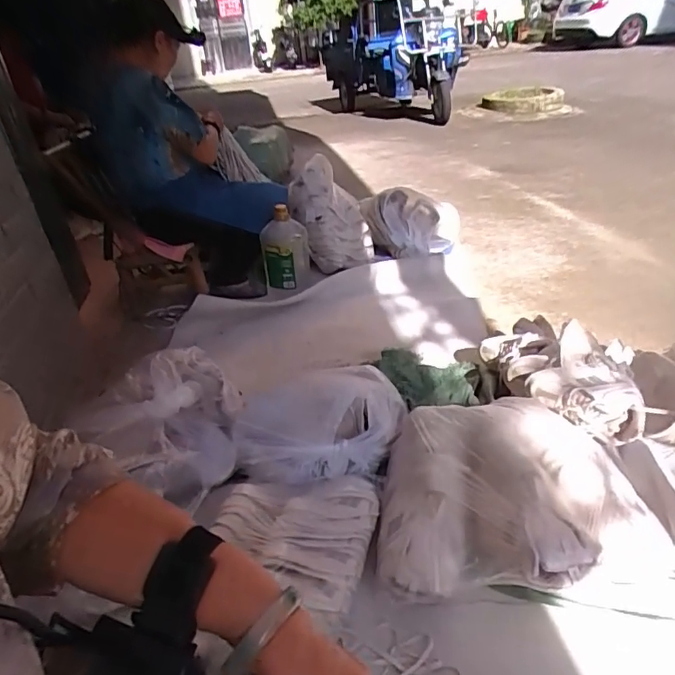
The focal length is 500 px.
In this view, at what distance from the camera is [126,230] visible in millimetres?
1695

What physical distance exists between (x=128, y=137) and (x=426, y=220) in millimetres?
1144

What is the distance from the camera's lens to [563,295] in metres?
1.83

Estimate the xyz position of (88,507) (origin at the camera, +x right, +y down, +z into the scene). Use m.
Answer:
(-0.159, 0.108, 0.319)

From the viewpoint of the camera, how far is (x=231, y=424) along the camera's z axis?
1007 millimetres

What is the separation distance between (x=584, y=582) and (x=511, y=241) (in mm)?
1741

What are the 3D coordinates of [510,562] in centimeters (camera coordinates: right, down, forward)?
(26.9, 35.0, 78.0)

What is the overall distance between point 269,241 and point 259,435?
0.95 meters

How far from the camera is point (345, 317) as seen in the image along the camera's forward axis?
1757 mm

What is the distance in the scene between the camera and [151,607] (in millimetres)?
318

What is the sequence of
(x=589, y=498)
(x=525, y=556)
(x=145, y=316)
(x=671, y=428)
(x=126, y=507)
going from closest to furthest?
(x=126, y=507) → (x=525, y=556) → (x=589, y=498) → (x=671, y=428) → (x=145, y=316)

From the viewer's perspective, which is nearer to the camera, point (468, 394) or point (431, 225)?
point (468, 394)

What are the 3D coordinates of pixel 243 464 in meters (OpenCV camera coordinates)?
(-0.190, 0.258, 1.014)

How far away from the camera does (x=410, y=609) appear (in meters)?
0.87

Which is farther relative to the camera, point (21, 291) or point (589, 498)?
point (21, 291)

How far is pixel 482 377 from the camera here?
1.31 meters

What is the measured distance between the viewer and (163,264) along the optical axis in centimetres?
173.4

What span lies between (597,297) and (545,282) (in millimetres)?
190

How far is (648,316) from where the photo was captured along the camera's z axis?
1739 millimetres

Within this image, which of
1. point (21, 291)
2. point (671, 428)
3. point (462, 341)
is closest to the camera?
point (671, 428)

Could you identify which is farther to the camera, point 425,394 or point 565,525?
point 425,394

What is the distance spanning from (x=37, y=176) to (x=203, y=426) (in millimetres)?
1375

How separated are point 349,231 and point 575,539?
141.1 cm
